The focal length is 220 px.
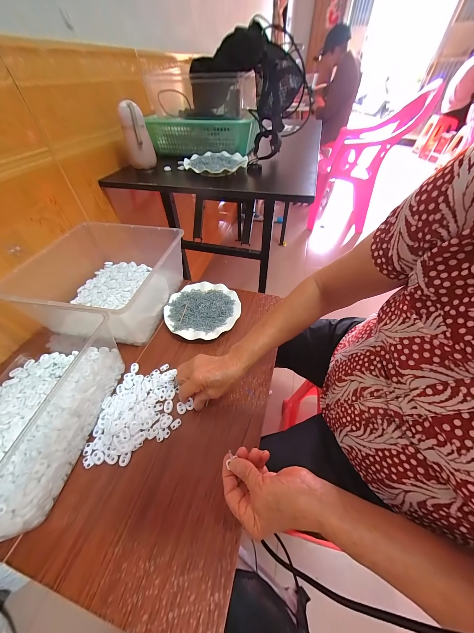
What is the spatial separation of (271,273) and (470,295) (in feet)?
5.808

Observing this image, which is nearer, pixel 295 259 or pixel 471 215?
pixel 471 215

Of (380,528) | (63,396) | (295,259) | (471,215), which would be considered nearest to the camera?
(471,215)

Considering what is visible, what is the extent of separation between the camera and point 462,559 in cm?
20.6

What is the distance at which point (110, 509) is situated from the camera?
1.017 feet

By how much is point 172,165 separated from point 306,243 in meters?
1.448

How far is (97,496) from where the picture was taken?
32.2 cm

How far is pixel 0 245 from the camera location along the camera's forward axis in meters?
0.441

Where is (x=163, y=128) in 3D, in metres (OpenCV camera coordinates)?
(-0.241, -0.615, 0.708)

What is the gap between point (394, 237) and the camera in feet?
0.767

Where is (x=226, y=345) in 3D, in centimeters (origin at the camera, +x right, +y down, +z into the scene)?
(-2.5, 6.6, 48.7)

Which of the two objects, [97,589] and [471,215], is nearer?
[471,215]

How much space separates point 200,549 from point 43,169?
2.593 feet

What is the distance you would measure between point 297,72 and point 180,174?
507mm

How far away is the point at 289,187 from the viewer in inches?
55.89

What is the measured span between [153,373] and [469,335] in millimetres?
463

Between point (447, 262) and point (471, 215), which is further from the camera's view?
point (447, 262)

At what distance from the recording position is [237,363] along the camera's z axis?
357 millimetres

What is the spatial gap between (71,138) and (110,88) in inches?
9.67

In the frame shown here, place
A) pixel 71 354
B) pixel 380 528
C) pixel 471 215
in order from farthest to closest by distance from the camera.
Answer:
1. pixel 71 354
2. pixel 380 528
3. pixel 471 215

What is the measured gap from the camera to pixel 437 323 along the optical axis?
20.5cm

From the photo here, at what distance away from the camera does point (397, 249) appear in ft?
0.760

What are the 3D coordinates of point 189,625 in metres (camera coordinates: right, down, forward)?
(-0.055, 0.353, 0.247)
